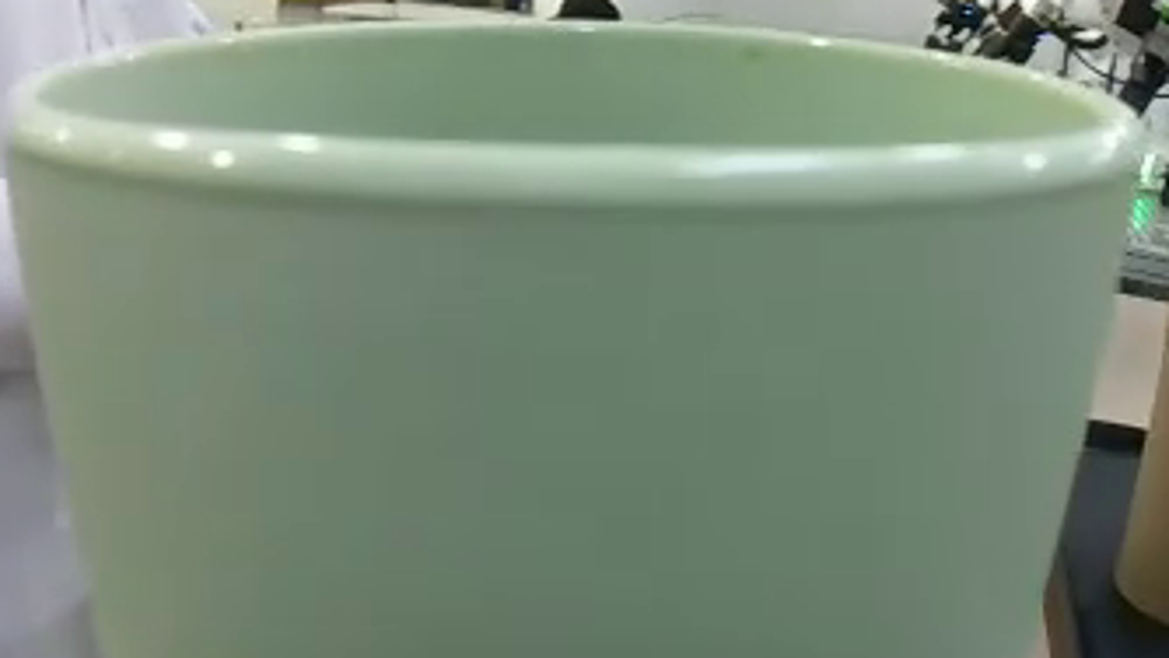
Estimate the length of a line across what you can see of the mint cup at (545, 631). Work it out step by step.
True size: about 5.9 cm
Endpoints: (103, 631), (1030, 631)
Apparent size = 1030 - 103 = 927 px
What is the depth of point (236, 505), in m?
0.063
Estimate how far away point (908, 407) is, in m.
0.062
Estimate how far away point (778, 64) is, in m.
0.111
